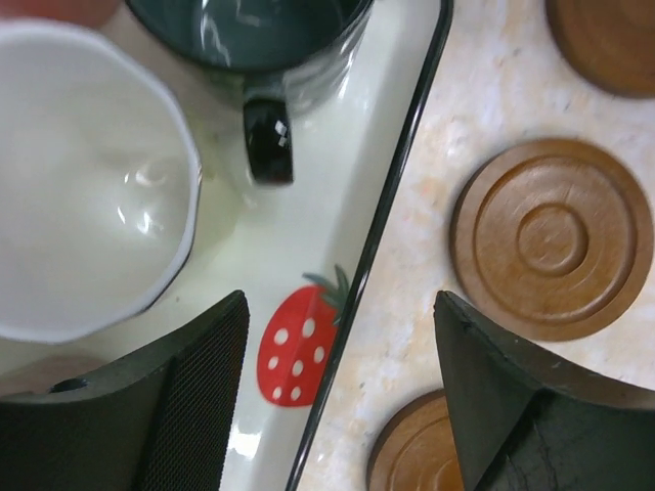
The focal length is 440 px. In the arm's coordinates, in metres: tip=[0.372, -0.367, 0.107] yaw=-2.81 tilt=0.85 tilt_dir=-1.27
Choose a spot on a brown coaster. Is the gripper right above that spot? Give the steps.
Brown coaster: pixel (645, 46)
Where the gripper would land: (335, 279)
Gap right in the picture ≈ 0.166 m
Gap up in the picture ≈ 0.125 m
Picture right, in the arm's axes = (cos(yaw), sin(yaw)) = (cos(-2.81), sin(-2.81)) = (-0.946, -0.326)
Picture up, in the arm's axes = (-sin(yaw), cos(yaw)) = (0.326, -0.946)
Move = gap right × picture right + gap up × picture up = 0.166 × (-0.946, -0.326) + 0.125 × (0.326, -0.946) = (-0.116, -0.172) m
Target = tip + move = (0.372, -0.367) + (-0.116, -0.172) = (0.256, -0.539) m
Distance to move = √((-0.116)² + (-0.172)²) = 0.207 m
Lined up (within 0.02 m)? 0.207 ≥ 0.02, so no
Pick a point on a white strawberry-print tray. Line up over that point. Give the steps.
White strawberry-print tray: pixel (290, 255)
Where the gripper would land: (335, 279)
Gap right in the picture ≈ -0.023 m
Gap up in the picture ≈ 0.012 m
Picture right, in the arm's axes = (cos(yaw), sin(yaw)) = (cos(-2.81), sin(-2.81)) = (-0.946, -0.326)
Picture up, in the arm's axes = (-sin(yaw), cos(yaw)) = (0.326, -0.946)
Move = gap right × picture right + gap up × picture up = -0.023 × (-0.946, -0.326) + 0.012 × (0.326, -0.946) = (0.026, -0.004) m
Target = tip + move = (0.372, -0.367) + (0.026, -0.004) = (0.398, -0.371) m
Distance to move = √(0.026² + (-0.004)²) = 0.026 m
Already lined up (within 0.02 m)? 0.026 ≥ 0.02, so no
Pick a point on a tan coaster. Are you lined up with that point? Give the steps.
Tan coaster: pixel (413, 455)
Where the gripper would land: (335, 279)
Gap right in the picture ≈ 0.043 m
Gap up in the picture ≈ -0.096 m
Picture right, in the arm's axes = (cos(yaw), sin(yaw)) = (cos(-2.81), sin(-2.81)) = (-0.946, -0.326)
Picture up, in the arm's axes = (-sin(yaw), cos(yaw)) = (0.326, -0.946)
Move = gap right × picture right + gap up × picture up = 0.043 × (-0.946, -0.326) + (-0.096) × (0.326, -0.946) = (-0.072, 0.077) m
Target = tip + move = (0.372, -0.367) + (-0.072, 0.077) = (0.300, -0.290) m
Distance to move = √((-0.072)² + 0.077²) = 0.105 m
Lined up (within 0.02 m)? 0.105 ≥ 0.02, so no
